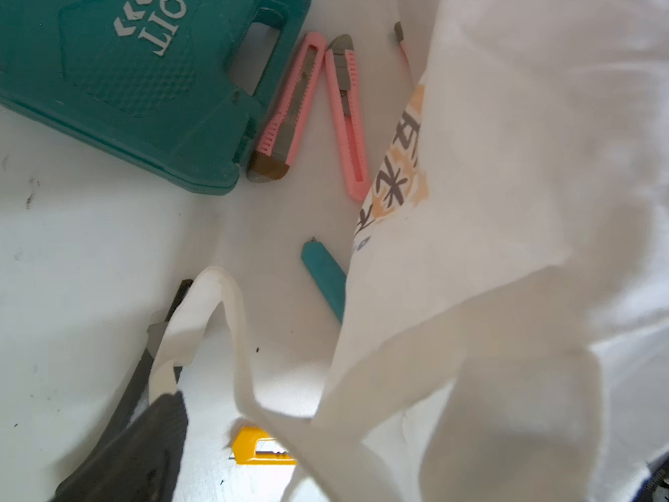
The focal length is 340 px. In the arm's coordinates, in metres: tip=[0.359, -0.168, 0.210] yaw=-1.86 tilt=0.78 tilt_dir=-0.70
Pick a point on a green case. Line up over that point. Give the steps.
Green case: pixel (95, 20)
Spot straight below the gripper: (231, 344)
Offset right in the picture ≈ -0.106 m
Offset up in the picture ≈ 0.199 m
Picture right, in the arm's axes = (cos(yaw), sin(yaw)) = (cos(-1.86), sin(-1.86)) = (-0.285, -0.958)
Picture up, in the arm's axes = (-sin(yaw), cos(yaw)) = (0.958, -0.285)
Move = offset right × picture right + offset up × picture up = -0.106 × (-0.285, -0.958) + 0.199 × (0.958, -0.285) = (0.221, 0.045) m
New position = tip + move = (0.359, -0.168) + (0.221, 0.045) = (0.580, -0.123) m
Length of the move = √(0.221² + 0.045²) = 0.226 m
Already lined up (within 0.02 m)? 0.226 ≥ 0.02, so no
